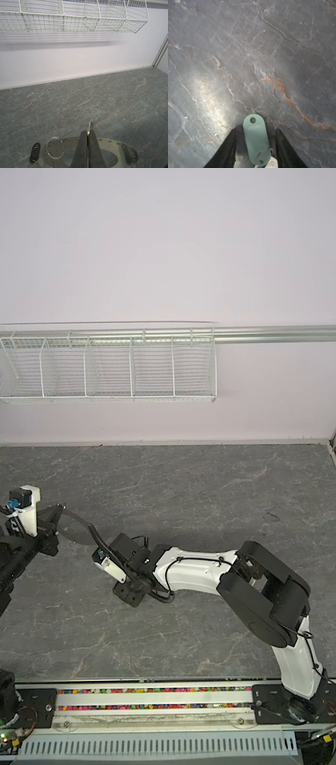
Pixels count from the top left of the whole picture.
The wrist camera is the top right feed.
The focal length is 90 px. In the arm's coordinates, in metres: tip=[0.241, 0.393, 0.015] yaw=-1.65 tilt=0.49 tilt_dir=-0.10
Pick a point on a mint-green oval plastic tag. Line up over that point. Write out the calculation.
Mint-green oval plastic tag: pixel (254, 139)
Where the gripper would land: (254, 134)
Error right in the image ≈ 0.000 m
Error up in the image ≈ -0.005 m
Image right, in the arm's axes = (cos(yaw), sin(yaw)) = (cos(-1.65), sin(-1.65)) = (-0.079, -0.997)
Image up, in the arm's axes = (-sin(yaw), cos(yaw)) = (0.997, -0.079)
Move = error right · image right + error up · image up = 0.000 · (-0.079, -0.997) + (-0.005) · (0.997, -0.079) = (-0.005, 0.000) m
Goal = tip + move = (0.241, 0.393) + (-0.005, 0.000) = (0.236, 0.393) m
Length of the move = √((-0.005)² + 0.000²) = 0.005 m
Already lined up (within 0.02 m)? 0.005 < 0.02, so yes
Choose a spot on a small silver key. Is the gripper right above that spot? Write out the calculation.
Small silver key: pixel (272, 162)
Where the gripper would land: (254, 134)
Error right in the image ≈ 0.018 m
Error up in the image ≈ -0.030 m
Image right, in the arm's axes = (cos(yaw), sin(yaw)) = (cos(-1.65), sin(-1.65)) = (-0.079, -0.997)
Image up, in the arm's axes = (-sin(yaw), cos(yaw)) = (0.997, -0.079)
Move = error right · image right + error up · image up = 0.018 · (-0.079, -0.997) + (-0.030) · (0.997, -0.079) = (-0.031, -0.016) m
Goal = tip + move = (0.241, 0.393) + (-0.031, -0.016) = (0.210, 0.377) m
Length of the move = √((-0.031)² + (-0.016)²) = 0.035 m
Lined up (within 0.02 m)? 0.035 ≥ 0.02, so no
